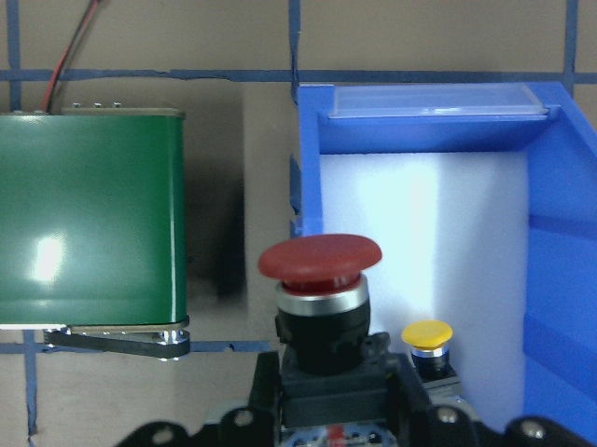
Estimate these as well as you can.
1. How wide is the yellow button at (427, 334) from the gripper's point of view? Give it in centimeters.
3.7 cm
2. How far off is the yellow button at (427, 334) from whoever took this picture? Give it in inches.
13.2 in
